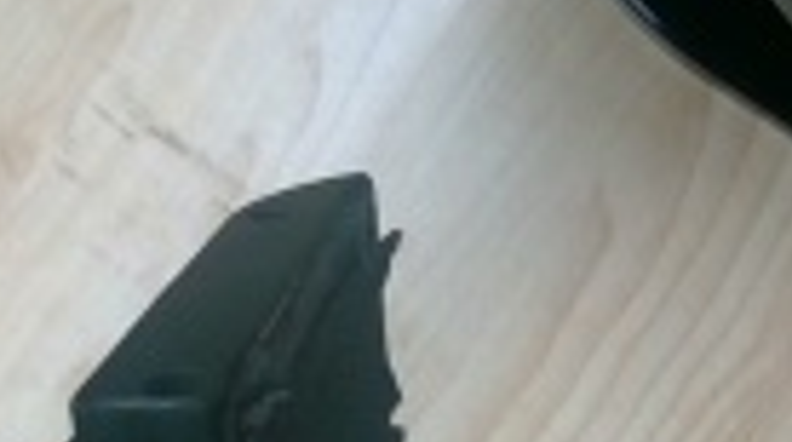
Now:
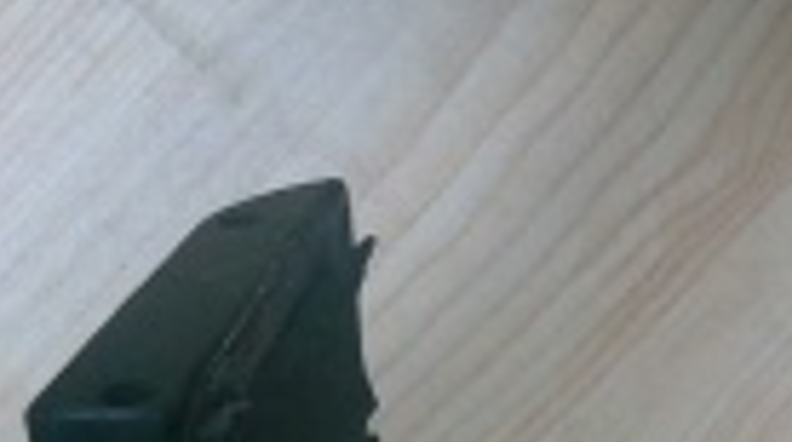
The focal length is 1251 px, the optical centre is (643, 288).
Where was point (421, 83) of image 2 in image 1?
[542, 315]
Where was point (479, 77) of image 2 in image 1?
[584, 306]
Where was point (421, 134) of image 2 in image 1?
[546, 354]
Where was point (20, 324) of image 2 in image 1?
out of view
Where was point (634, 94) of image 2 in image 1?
[702, 307]
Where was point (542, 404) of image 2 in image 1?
out of view
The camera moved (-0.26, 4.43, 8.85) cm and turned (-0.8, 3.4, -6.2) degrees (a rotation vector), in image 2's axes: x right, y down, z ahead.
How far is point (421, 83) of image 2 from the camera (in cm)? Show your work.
In image 1: (542, 315)
Lens distortion: small
Corrected for the turn = (542, 315) rotated by (0.8, -3.4, 6.2) degrees = (466, 283)
Parallax in y = 283 - 83 = 200 px
Pixels from centre = 283 - 288 = -5 px
Depth = (focal length * move down - pixels from centre * move ahead) / parallax = (1251 * 4.43 - (-5) * 8.85) / 200 = (5541.93 - (-44.25)) / 200 = 5586.18 / 200 = 27.9 cm
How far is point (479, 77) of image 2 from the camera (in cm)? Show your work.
In image 1: (584, 306)
Lens distortion: small
Corrected for the turn = (584, 306) rotated by (0.8, -3.4, 6.2) degrees = (509, 278)
Parallax in y = 278 - 77 = 201 px
Pixels from centre = 278 - 288 = -10 px
Depth = (focal length * move down - pixels from centre * move ahead) / parallax = (1251 * 4.43 - (-10) * 8.85) / 201 = (5541.93 - (-88.5)) / 201 = 5630.43 / 201 = 28.0 cm
